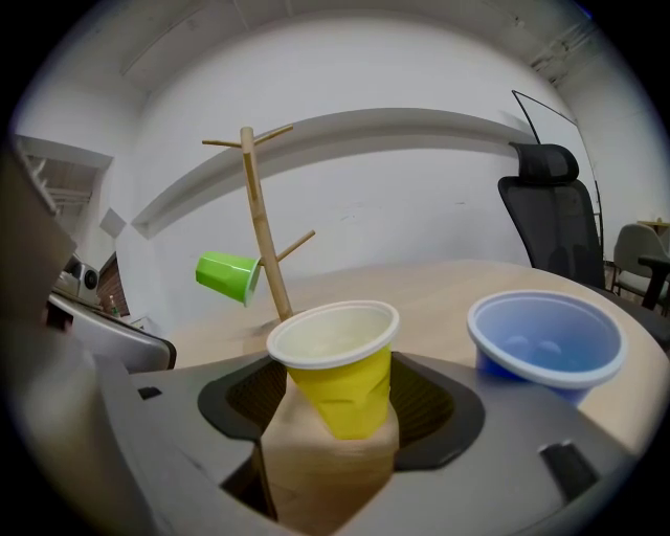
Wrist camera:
Q: Depth of point [387, 207] from the viewer?
Options: 2.165 meters | 0.754 meters | 1.277 meters
A: 0.754 meters
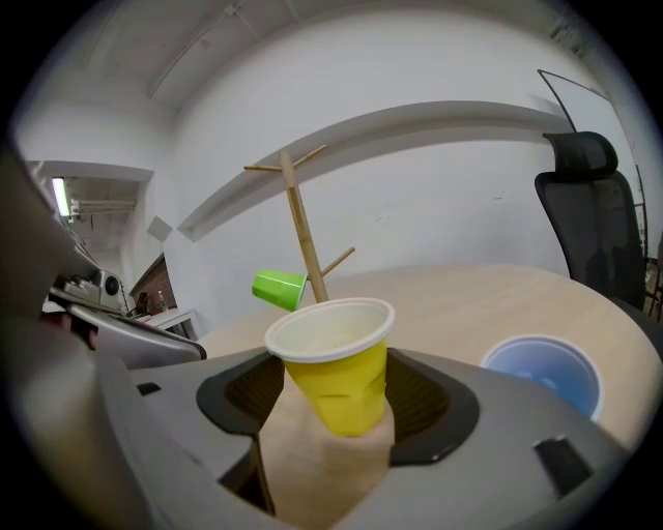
Q: Depth of the very close yellow cup at [334, 367] from the viewer?
Options: 0.135 meters | 0.074 meters
A: 0.074 meters
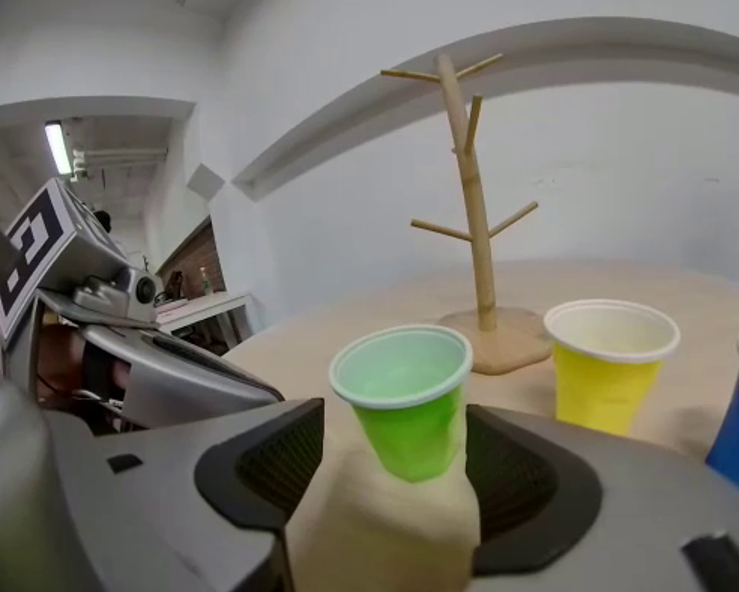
Q: Depth of point [508, 415] from the viewer?
Options: 0.216 meters | 0.080 meters | 0.355 meters | 0.132 meters
A: 0.080 meters
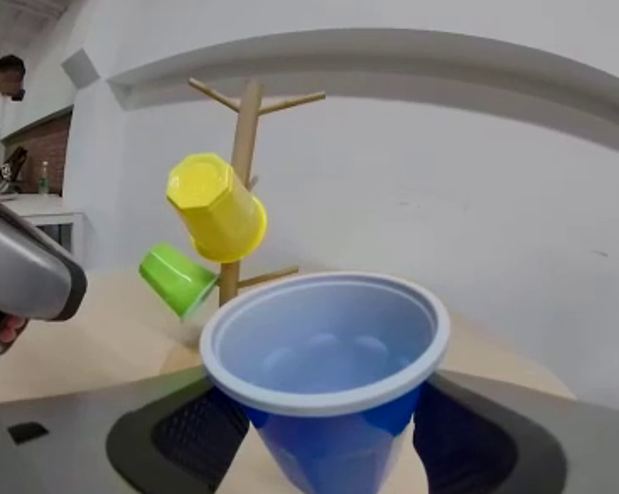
Q: Depth of point [365, 452] from the viewer?
Options: 0.068 meters | 0.032 meters
A: 0.068 meters
